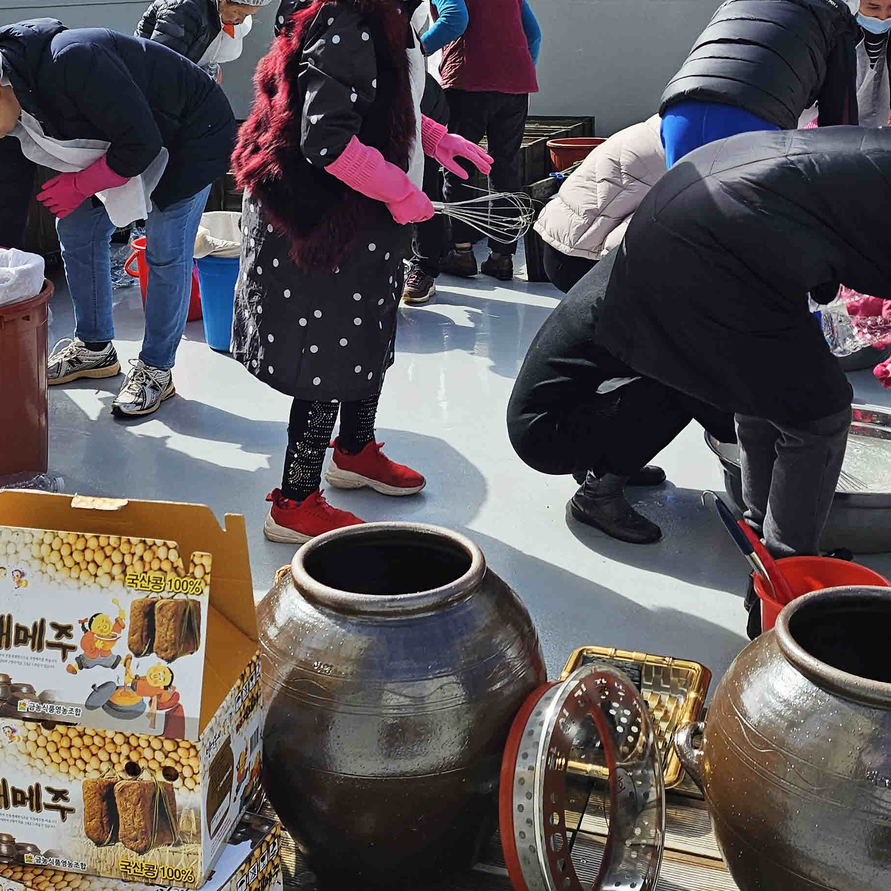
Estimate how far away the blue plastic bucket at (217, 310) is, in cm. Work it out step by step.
Endpoints: (217, 256), (217, 351)
Real span ≈ 34.3 cm
Span in pixels = 351 − 256 = 95 px
Focal length ≈ 1250 px
Depth = focal length × real span / span in pixels = 1250 × 34.3 / 95 = 451.3 cm
